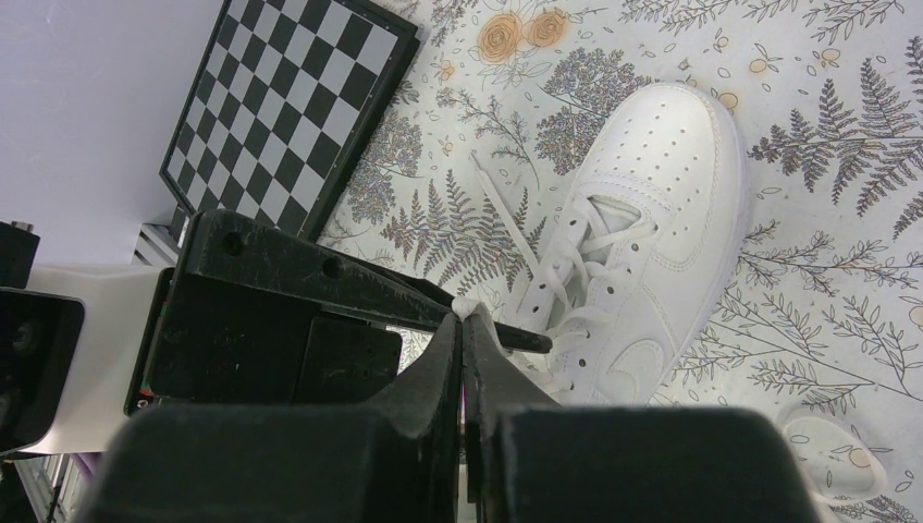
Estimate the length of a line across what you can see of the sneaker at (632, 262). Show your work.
Physical size ≈ 14.2 cm
Opposite edges: (603, 128), (659, 381)
Size in pixels = √((659 − 603)² + (381 − 128)²) = 259 px
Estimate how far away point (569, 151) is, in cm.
33.4
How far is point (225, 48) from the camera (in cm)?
55.3
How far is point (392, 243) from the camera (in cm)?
41.7
